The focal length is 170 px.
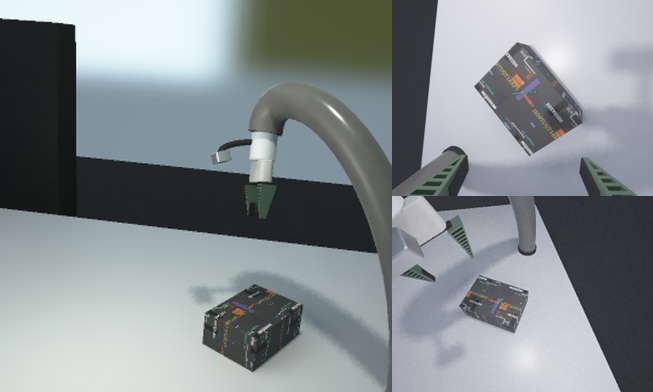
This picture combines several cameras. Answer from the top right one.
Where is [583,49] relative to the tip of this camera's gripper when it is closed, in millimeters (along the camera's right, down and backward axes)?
(128, -155, -217)

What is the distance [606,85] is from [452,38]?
1.308ft

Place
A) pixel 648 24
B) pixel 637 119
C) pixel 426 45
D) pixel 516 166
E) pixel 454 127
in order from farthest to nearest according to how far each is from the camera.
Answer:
pixel 426 45 > pixel 454 127 > pixel 516 166 > pixel 637 119 > pixel 648 24

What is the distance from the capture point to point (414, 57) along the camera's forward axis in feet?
4.974

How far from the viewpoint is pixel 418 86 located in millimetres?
1576

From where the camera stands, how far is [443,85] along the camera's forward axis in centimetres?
49.0

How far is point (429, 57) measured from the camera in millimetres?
1462

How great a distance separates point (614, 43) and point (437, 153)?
1.977ft

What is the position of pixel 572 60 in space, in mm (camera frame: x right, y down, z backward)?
(110, -80, -361)

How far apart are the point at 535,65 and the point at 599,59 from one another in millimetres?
142

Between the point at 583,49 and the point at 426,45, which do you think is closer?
the point at 583,49

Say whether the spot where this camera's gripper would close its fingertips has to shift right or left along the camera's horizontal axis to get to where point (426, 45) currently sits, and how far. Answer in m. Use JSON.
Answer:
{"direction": "left", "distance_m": 0.838}

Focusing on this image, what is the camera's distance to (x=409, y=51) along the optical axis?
4.976ft

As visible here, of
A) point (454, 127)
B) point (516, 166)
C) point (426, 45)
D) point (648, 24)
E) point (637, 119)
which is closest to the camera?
point (648, 24)

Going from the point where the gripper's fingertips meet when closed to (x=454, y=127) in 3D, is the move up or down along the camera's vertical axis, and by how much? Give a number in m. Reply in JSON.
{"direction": "down", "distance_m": 0.037}

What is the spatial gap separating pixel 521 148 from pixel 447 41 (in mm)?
354

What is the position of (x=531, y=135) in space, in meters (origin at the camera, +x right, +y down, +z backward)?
(0.019, 0.076, -0.342)

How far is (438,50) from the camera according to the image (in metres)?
0.469

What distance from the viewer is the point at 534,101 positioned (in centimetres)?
32.5

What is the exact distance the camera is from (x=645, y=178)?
36.5 cm

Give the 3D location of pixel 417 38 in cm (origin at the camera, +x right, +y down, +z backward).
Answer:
(-92.5, -51.9, -146.0)

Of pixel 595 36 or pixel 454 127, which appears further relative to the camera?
pixel 454 127

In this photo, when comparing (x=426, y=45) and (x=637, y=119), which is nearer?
(x=637, y=119)

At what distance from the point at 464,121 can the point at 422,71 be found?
1306 millimetres

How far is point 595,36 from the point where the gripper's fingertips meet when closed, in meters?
0.309

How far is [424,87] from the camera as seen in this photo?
5.097ft

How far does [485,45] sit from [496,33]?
1.71 inches
